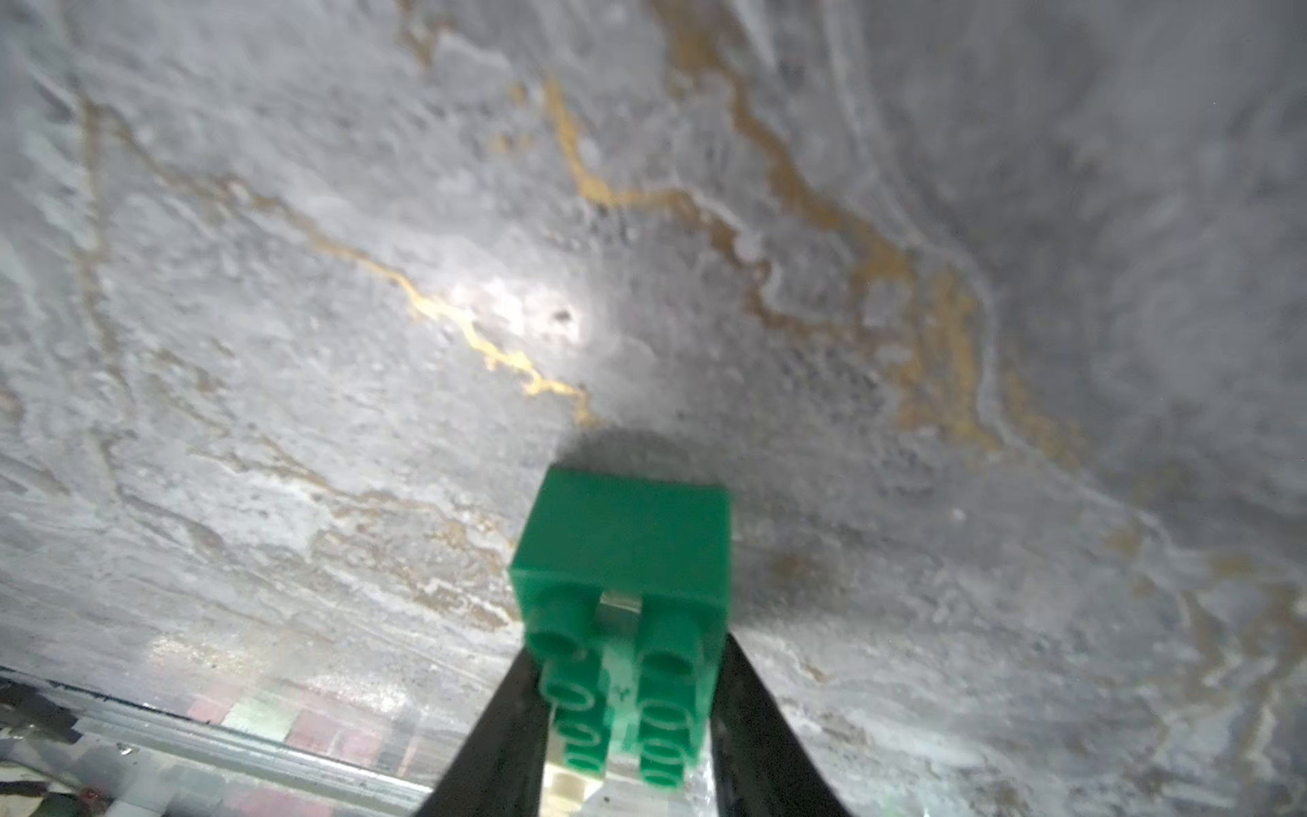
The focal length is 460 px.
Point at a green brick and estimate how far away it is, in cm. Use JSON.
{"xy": [619, 571], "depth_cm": 6.7}
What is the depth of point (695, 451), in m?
0.073
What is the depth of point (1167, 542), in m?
0.070
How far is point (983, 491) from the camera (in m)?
0.070
